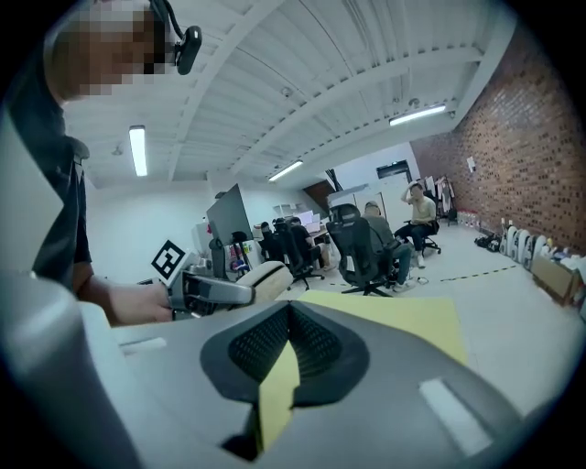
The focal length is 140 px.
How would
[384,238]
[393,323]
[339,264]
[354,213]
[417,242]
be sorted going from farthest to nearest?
[417,242] → [339,264] → [384,238] → [354,213] → [393,323]

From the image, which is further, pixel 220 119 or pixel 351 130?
pixel 351 130

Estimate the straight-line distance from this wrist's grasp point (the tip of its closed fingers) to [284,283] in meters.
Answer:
0.109

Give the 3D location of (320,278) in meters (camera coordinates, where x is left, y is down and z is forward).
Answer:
(-0.496, 0.801, 2.328)

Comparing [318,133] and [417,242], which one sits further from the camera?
[318,133]

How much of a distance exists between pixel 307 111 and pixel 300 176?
8.384ft

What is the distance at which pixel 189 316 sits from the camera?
0.563ft

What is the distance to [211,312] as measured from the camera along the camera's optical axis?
19.0 cm

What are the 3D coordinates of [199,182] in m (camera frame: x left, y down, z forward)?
(2.324, -1.254, 2.971)

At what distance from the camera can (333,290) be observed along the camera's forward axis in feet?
6.127

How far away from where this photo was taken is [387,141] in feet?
8.831

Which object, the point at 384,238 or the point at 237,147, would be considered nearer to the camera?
the point at 384,238

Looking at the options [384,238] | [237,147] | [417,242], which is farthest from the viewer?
[237,147]

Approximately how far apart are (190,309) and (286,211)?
4.495 m

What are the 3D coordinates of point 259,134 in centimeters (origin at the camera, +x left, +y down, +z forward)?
(63.4, -190.8, 231.3)

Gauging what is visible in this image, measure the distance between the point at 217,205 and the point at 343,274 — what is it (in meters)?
1.978

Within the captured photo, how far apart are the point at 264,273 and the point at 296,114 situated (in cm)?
263.9

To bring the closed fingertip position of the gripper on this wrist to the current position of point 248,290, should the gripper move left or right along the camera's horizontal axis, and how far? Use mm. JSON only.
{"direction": "left", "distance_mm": 54}

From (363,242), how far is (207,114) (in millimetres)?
2588

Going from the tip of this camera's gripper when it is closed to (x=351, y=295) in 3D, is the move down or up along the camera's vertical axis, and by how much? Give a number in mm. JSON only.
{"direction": "down", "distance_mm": 214}

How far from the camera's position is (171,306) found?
153 mm

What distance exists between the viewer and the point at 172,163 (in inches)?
77.70

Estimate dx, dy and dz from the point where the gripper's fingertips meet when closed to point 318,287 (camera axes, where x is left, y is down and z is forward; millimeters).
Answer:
(-411, 801, 1979)

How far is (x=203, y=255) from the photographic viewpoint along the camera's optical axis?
2.030m

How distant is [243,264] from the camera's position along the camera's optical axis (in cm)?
204.6

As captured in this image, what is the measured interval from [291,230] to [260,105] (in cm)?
196.2

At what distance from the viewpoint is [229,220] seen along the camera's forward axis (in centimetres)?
184.2
